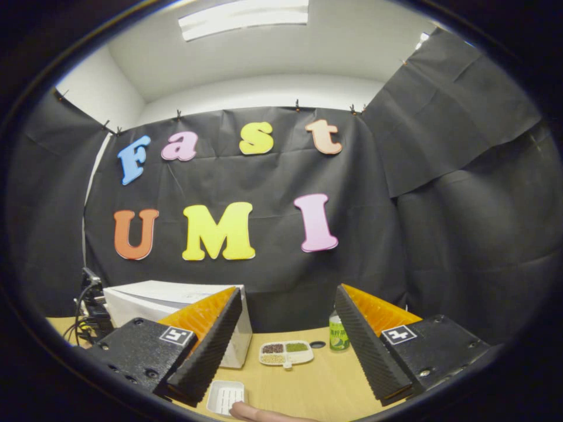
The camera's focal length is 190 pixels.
sensor-to-pixel 180,142 distance: 38 inches
the microwave @ 163,299 distance from lens: 15 inches
pixel 299,209 distance from lens: 35 inches
pixel 122,239 depth value: 28 inches
